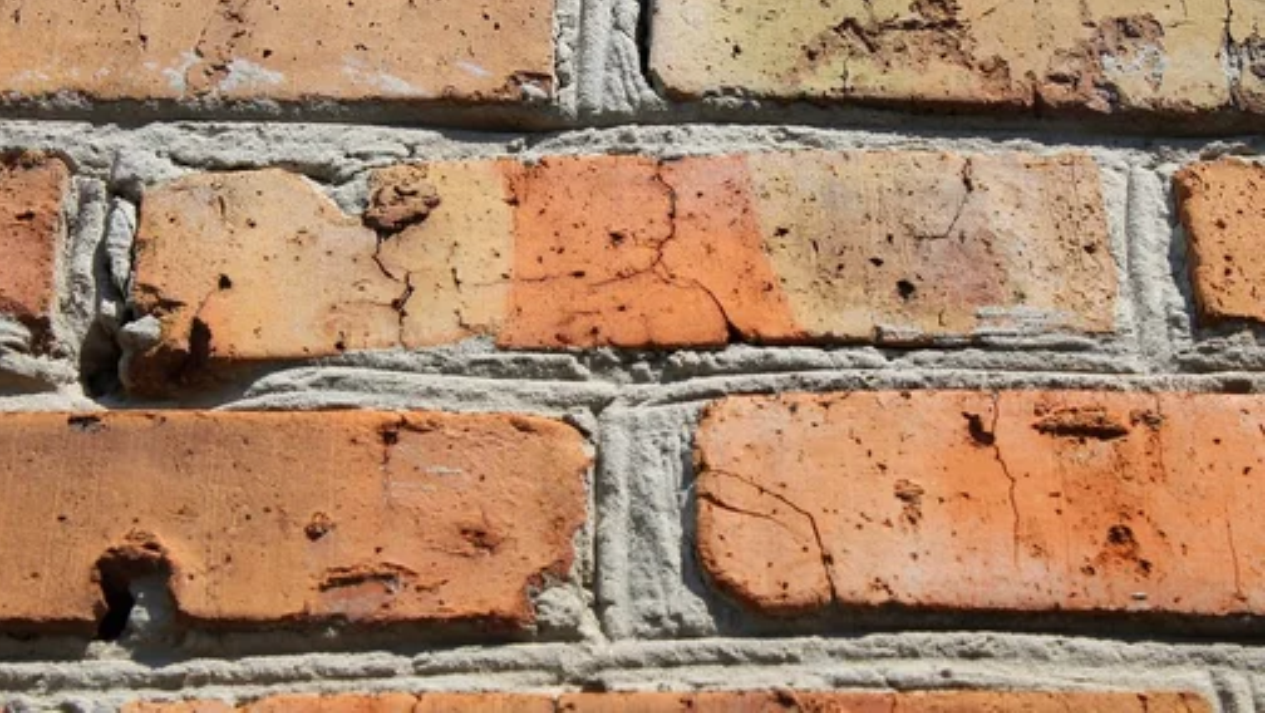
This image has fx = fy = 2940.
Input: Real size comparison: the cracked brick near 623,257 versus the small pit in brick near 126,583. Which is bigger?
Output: the cracked brick
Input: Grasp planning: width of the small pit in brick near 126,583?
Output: 1.7 centimetres
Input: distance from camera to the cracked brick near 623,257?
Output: 74.3 centimetres
